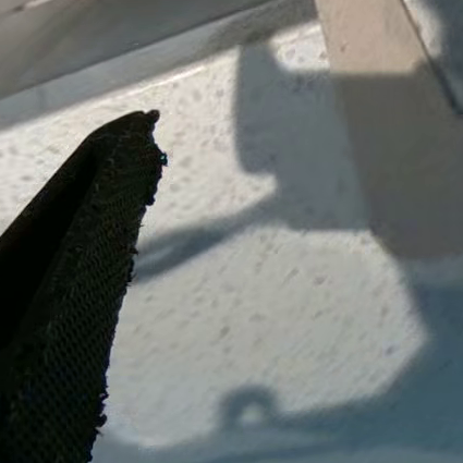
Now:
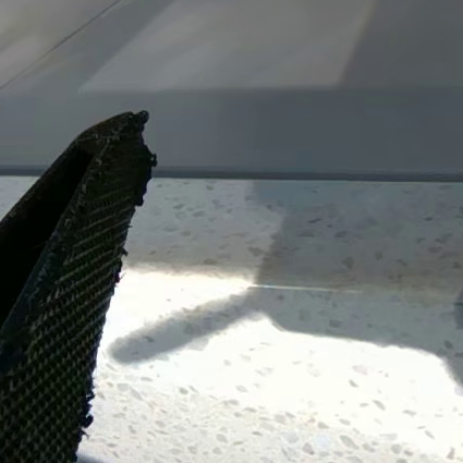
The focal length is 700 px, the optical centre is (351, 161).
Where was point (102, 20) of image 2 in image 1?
[23, 50]
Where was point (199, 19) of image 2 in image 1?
[104, 22]
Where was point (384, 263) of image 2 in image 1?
[246, 40]
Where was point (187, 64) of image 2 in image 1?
[99, 46]
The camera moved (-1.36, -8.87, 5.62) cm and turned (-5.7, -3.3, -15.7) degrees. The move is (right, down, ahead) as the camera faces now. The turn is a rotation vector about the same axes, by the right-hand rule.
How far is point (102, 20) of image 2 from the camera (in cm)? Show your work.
Match in image 1: (23, 50)
Lens distortion: small
With the camera's turn undone = (23, 50) rotated by (5.7, 3.3, 15.7) degrees = (114, -99)
Shift in y = -99 - 20 = -119 px
Pixels from centre = -99 - 161 = -260 px
Depth = (focal length · move down - pixels from centre · move ahead) / shift = (700 · (-8.87) - (-260) · 5.62) / (-119) = (-6209 - (-1461.2)) / (-119) = -4747.8 / (-119) = 39.9 cm
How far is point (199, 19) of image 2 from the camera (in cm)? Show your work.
Match in image 1: (104, 22)
Lens distortion: small
With the camera's turn undone = (104, 22) rotated by (5.7, 3.3, 15.7) degrees = (198, -106)
Shift in y = -106 - 19 = -125 px
Pixels from centre = -106 - 161 = -267 px
Depth = (focal length · move down - pixels from centre · move ahead) / shift = (700 · (-8.87) - (-267) · 5.62) / (-125) = (-6209 - (-1500.54)) / (-125) = -4708.46 / (-125) = 37.7 cm
